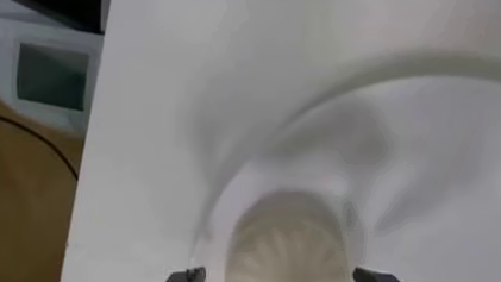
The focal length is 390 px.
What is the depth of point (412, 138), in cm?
24.5
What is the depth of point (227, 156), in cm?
27.7
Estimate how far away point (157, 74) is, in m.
0.284
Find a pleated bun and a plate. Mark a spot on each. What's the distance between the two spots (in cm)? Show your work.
Pleated bun: at (288, 249), depth ≈ 22.2 cm
Plate: at (496, 202), depth ≈ 24.7 cm
Difference in the image plane ≈ 13.7 cm
Depth difference = 24.7 - 22.2 = 2.5 cm
Straight-line distance = √(difference in the image plane² + depth difference²) = √(13.7² + 2.5²) = 13.9 cm
